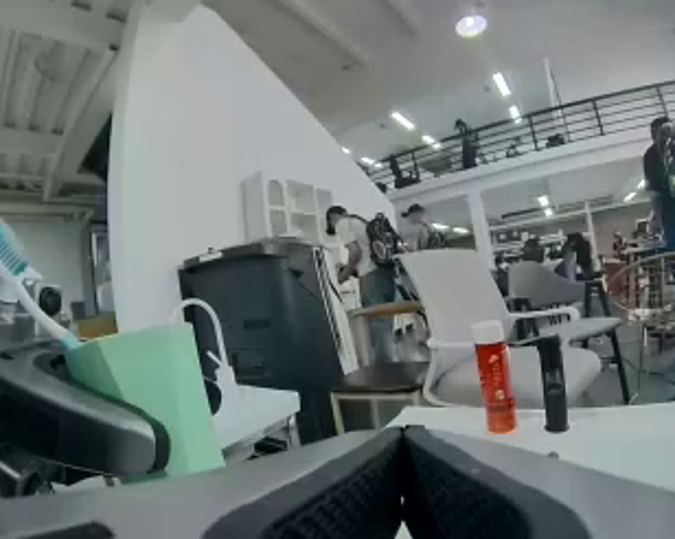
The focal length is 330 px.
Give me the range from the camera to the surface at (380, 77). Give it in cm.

Approx. 626.3 centimeters

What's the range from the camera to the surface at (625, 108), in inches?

Approx. 162.9 inches

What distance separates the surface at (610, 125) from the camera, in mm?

Approx. 4375 millimeters

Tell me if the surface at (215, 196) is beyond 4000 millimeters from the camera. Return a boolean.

False

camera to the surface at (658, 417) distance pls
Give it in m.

Approx. 0.377 meters

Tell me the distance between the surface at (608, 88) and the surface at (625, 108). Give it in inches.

Approx. 20.2 inches

